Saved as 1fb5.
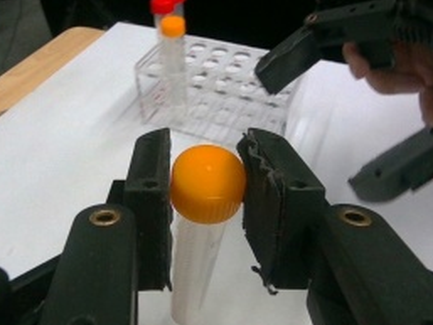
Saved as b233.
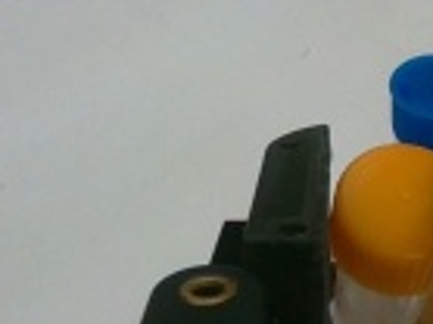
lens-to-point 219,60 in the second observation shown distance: 31 centimetres
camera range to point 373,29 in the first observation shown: 21 centimetres
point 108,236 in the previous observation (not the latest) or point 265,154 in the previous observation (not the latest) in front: point 108,236 in the previous observation (not the latest)
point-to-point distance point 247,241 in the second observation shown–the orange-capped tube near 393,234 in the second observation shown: 2 centimetres
